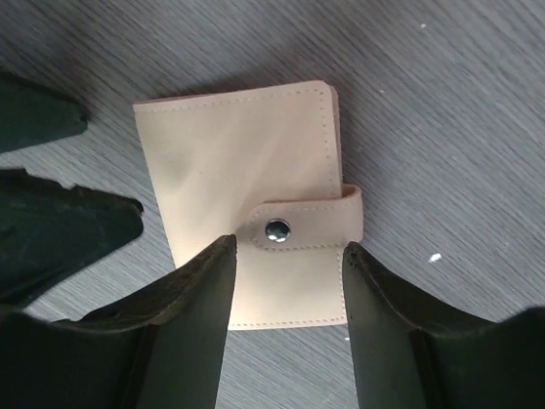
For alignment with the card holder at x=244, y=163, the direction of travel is left.
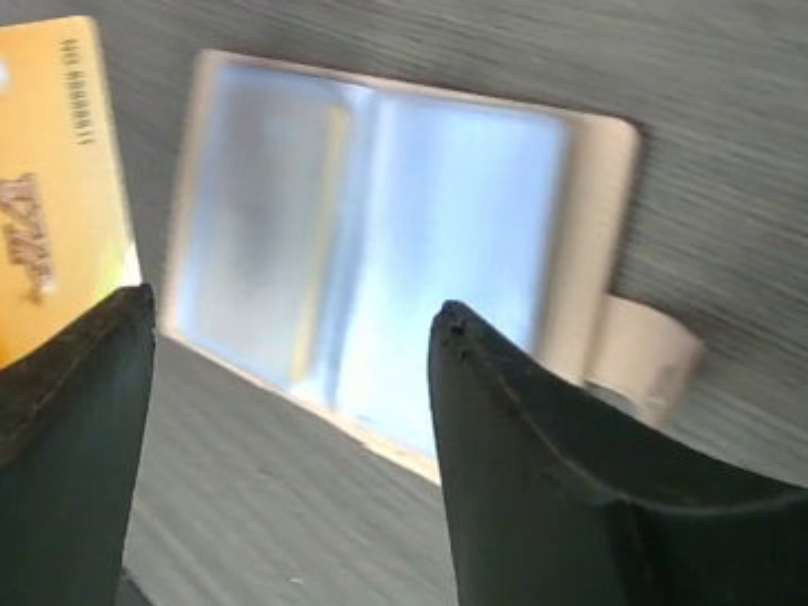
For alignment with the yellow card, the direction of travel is left.
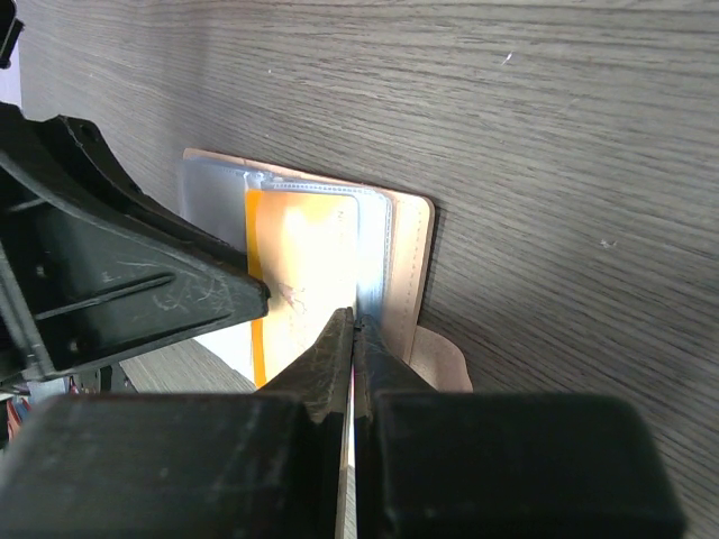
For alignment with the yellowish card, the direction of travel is left.
